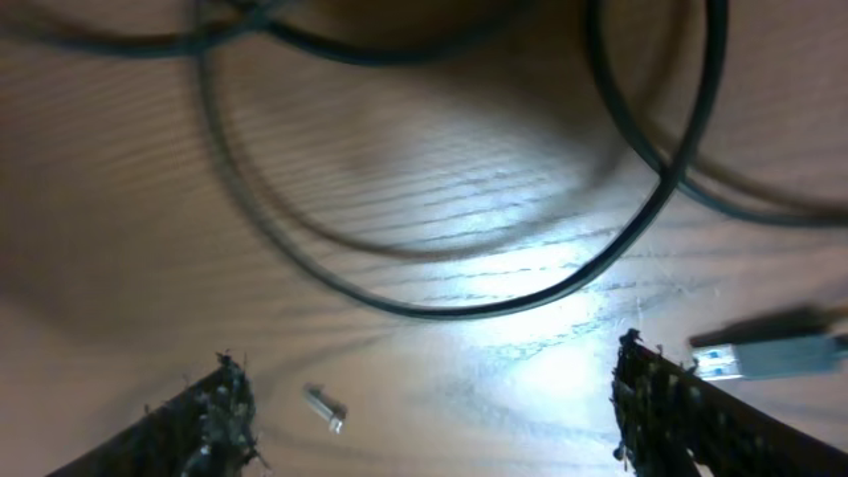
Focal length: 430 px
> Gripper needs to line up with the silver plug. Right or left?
Right
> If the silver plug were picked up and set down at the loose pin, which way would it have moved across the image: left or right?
Left
